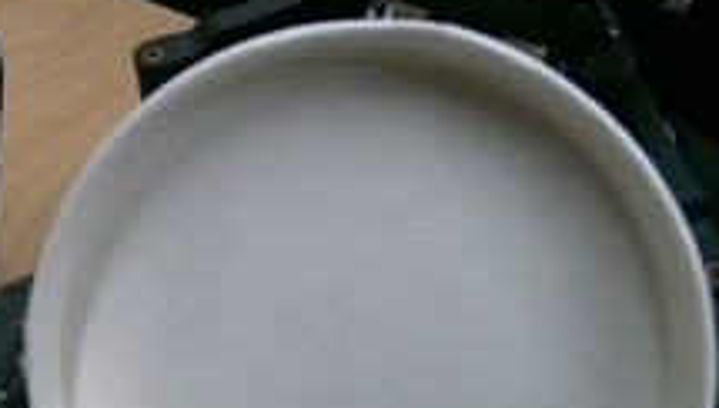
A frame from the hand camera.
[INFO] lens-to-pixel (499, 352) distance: 7.4 cm.
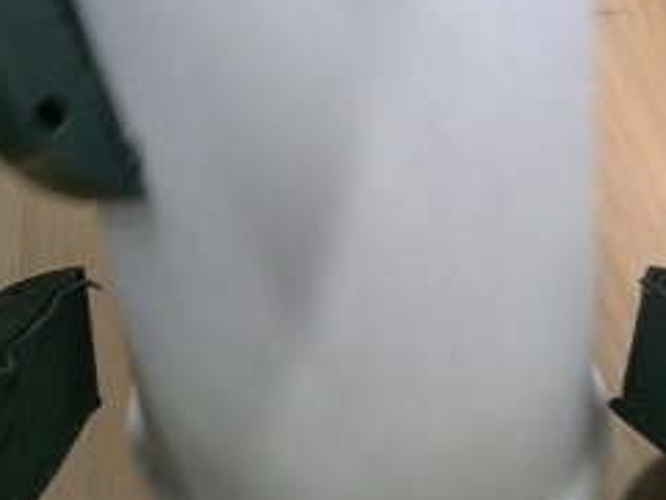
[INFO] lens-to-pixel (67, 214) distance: 20.0 cm.
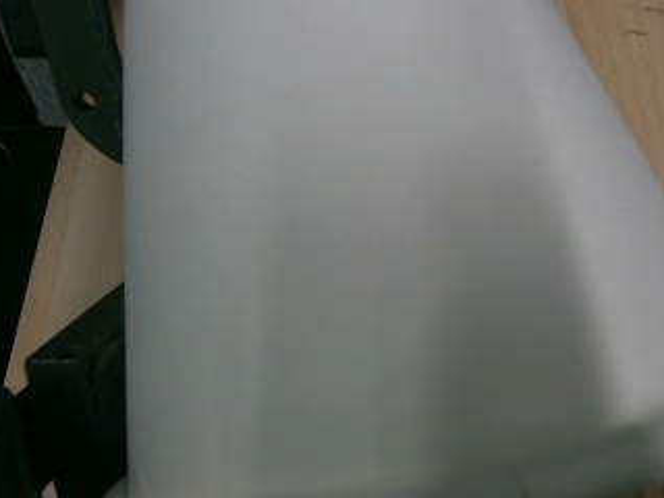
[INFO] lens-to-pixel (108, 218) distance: 19.3 cm.
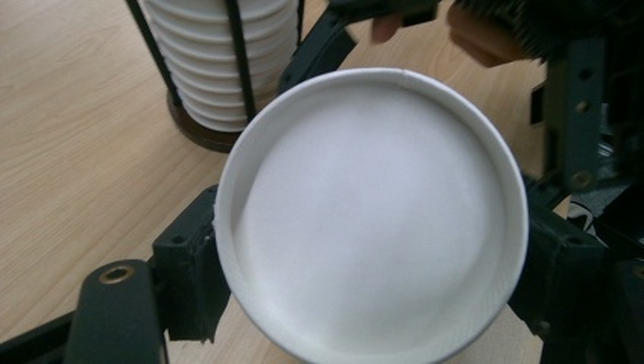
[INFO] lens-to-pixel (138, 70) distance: 27.5 cm.
